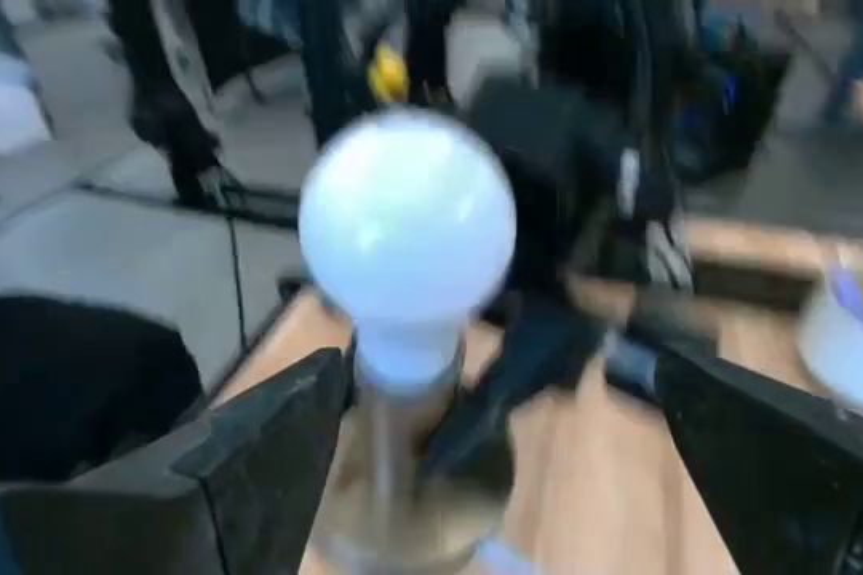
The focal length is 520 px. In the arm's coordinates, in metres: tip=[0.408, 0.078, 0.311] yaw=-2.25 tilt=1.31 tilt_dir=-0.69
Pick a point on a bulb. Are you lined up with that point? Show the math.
Bulb: pixel (406, 216)
Spot straight below the gripper: below the picture
Error right in the picture ≈ -0.022 m
Error up in the picture ≈ 0.040 m
Picture right, in the arm's axes = (cos(yaw), sin(yaw)) = (cos(-2.25), sin(-2.25)) = (-0.628, -0.778)
Picture up, in the arm's axes = (-sin(yaw), cos(yaw)) = (0.778, -0.628)
Move = error right × picture right + error up × picture up = -0.022 × (-0.628, -0.778) + 0.040 × (0.778, -0.628) = (0.045, -0.008) m
New position = tip + move = (0.408, 0.078) + (0.045, -0.008) = (0.453, 0.070) m
Length of the move = √(0.045² + (-0.008)²) = 0.046 m
Lined up (within 0.02 m)? 0.046 ≥ 0.02, so no
